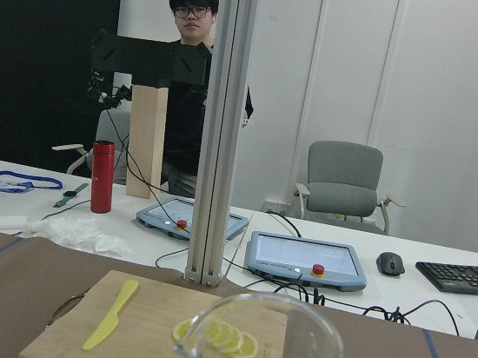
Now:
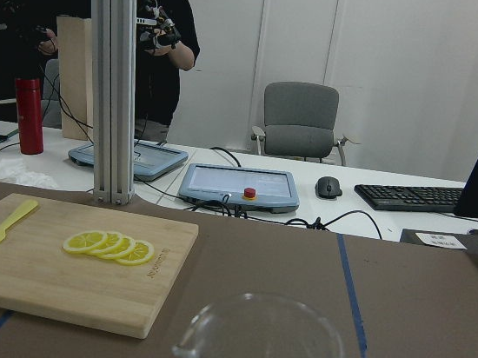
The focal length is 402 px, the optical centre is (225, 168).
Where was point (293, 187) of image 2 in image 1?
[358, 263]
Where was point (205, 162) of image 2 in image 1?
[266, 229]
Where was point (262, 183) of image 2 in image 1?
[326, 257]
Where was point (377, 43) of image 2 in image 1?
[422, 106]
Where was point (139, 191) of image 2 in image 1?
hidden
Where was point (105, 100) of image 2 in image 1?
[208, 190]
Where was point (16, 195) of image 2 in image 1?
[115, 273]
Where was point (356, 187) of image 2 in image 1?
[418, 264]
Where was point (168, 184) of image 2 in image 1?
[232, 253]
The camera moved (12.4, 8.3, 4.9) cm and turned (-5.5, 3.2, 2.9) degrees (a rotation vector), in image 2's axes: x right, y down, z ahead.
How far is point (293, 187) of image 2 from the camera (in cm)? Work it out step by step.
Same point in image 1: (358, 263)
Lens distortion: small
Corrected for the turn = (358, 263) rotated by (5.5, -3.2, -2.9) degrees = (335, 216)
Shift in x = 335 - 293 = 42 px
Pixels from centre = 335 - 225 = 110 px
Depth = (focal length * move right - pixels from centre * move ahead) / shift = (402 * 12.4 - 110 * 4.9) / 42 = (4984.8 - 539) / 42 = 4445.8 / 42 = 105.9 cm
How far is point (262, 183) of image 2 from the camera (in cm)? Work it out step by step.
Same point in image 1: (326, 257)
Lens distortion: small
Corrected for the turn = (326, 257) rotated by (5.5, -3.2, -2.9) degrees = (304, 212)
Shift in x = 304 - 262 = 42 px
Pixels from centre = 304 - 225 = 79 px
Depth = (focal length * move right - pixels from centre * move ahead) / shift = (402 * 12.4 - 79 * 4.9) / 42 = (4984.8 - 387.1) / 42 = 4597.7 / 42 = 109.5 cm
